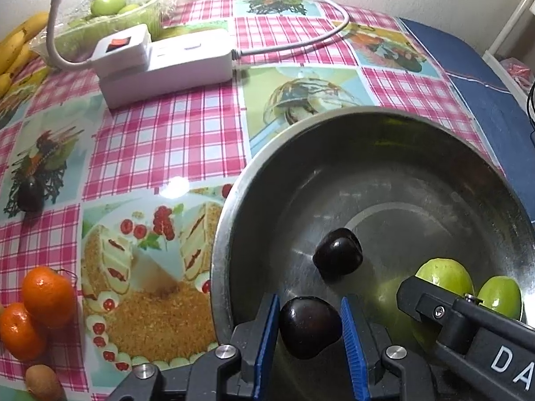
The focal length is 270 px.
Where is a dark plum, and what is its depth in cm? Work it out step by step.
Pixel: (308, 324)
Edges: (283, 342), (332, 306)
Span in the image = sqrt((332 - 283)^2 + (342 - 306)^2) = 61 px
True span ≈ 2.6 cm
Distance from the camera = focal length * true span / span in the image = 270 * 2.6 / 61 = 11.5 cm
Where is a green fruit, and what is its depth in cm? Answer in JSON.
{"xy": [499, 294], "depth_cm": 13.7}
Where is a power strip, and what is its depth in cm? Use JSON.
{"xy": [137, 69], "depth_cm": 14.8}
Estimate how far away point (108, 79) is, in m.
0.14
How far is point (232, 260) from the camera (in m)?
0.12
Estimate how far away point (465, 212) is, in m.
0.19
